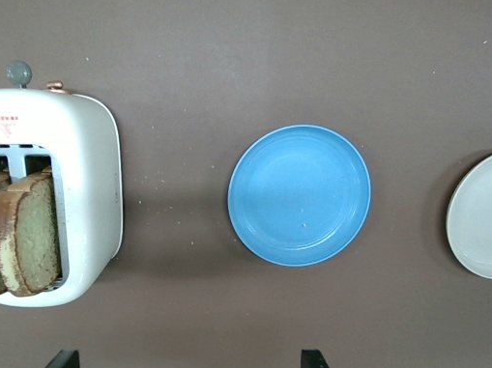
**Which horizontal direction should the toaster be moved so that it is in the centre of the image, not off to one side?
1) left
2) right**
2

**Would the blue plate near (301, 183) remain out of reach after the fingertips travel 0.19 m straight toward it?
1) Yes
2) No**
1

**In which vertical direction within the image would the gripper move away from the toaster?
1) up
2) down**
2

